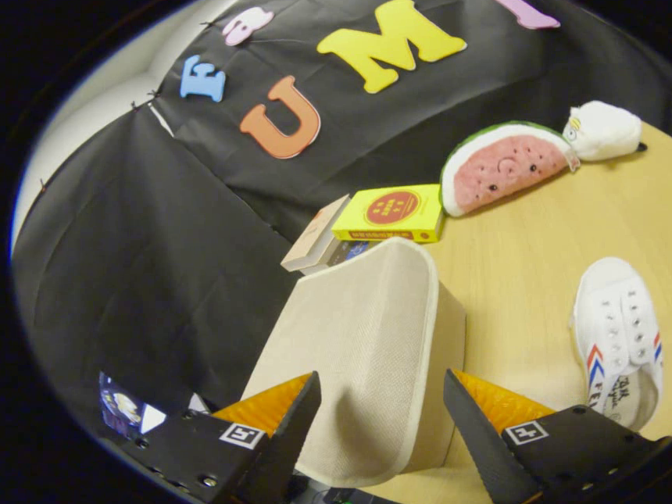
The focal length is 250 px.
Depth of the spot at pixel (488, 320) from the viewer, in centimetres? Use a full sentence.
Seen from the camera, the spot at pixel (488, 320) lies at a depth of 26.8 cm.
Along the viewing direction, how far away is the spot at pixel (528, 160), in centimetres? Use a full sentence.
The distance between the lens and the spot at pixel (528, 160) is 31.8 cm.
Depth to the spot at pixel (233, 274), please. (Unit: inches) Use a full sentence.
The range from the camera to the spot at pixel (233, 274) is 39.1 in.
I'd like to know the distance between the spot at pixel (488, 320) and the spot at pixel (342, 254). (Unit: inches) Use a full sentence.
The spot at pixel (488, 320) and the spot at pixel (342, 254) sit about 16.5 in from each other.
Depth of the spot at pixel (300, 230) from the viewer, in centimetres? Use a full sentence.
Relative to the camera, the spot at pixel (300, 230) sits at a depth of 112.2 cm.
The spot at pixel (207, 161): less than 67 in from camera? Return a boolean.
True
